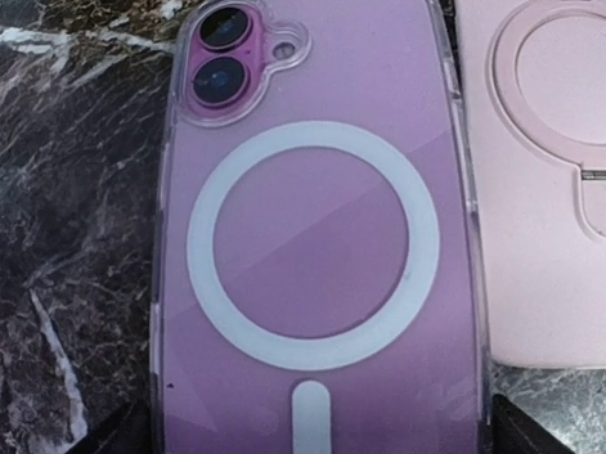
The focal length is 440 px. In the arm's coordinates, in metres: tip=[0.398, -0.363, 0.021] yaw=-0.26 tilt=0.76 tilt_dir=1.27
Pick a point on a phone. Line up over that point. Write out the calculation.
Phone: pixel (596, 149)
Where the gripper would land: (315, 427)
Error right in the picture: about 0.069 m
Error up in the picture: about 0.060 m
Picture right, in the arm's axes = (cos(yaw), sin(yaw)) = (cos(-0.26), sin(-0.26)) = (0.966, -0.257)
Picture up, in the arm's axes = (-sin(yaw), cos(yaw)) = (0.257, 0.966)
Move = error right * picture right + error up * picture up = 0.069 * (0.966, -0.257) + 0.060 * (0.257, 0.966) = (0.082, 0.040) m
Target = tip + move = (0.398, -0.363) + (0.082, 0.040) = (0.480, -0.323) m
Length of the move = sqrt(0.082^2 + 0.040^2) = 0.091 m
Lined up to begin with (within 0.02 m)? 0.091 >= 0.02, so no
